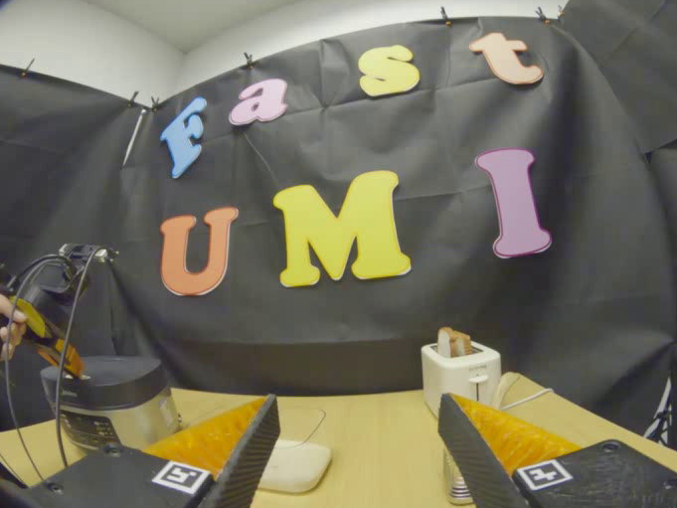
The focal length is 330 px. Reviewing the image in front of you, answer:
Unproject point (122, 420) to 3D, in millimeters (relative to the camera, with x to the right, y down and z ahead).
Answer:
(-333, 273, 350)

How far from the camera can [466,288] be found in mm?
732

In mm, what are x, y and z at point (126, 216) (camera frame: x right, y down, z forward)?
(-873, -197, 1143)

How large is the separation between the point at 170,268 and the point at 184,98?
928mm

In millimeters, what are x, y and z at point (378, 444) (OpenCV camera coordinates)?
(68, 375, 477)

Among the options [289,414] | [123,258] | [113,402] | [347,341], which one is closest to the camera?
[113,402]

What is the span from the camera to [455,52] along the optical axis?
0.857 meters

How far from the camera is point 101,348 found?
942 mm

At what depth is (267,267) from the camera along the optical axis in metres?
0.908

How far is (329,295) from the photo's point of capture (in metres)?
0.839

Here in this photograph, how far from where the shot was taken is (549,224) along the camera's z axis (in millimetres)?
687

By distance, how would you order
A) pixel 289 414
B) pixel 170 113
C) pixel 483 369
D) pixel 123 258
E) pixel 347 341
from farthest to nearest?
pixel 170 113 → pixel 123 258 → pixel 347 341 → pixel 289 414 → pixel 483 369

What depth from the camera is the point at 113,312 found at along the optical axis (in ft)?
3.359

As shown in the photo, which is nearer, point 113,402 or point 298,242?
point 113,402

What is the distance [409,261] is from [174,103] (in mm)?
1366

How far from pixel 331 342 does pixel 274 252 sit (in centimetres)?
32.6

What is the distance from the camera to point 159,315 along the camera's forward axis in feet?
3.226

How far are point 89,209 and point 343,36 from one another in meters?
1.263

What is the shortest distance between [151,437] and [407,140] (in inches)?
38.48

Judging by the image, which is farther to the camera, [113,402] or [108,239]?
[108,239]

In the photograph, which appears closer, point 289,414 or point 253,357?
point 289,414

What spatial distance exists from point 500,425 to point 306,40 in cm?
157.0

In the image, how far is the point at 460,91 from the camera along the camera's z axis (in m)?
0.825
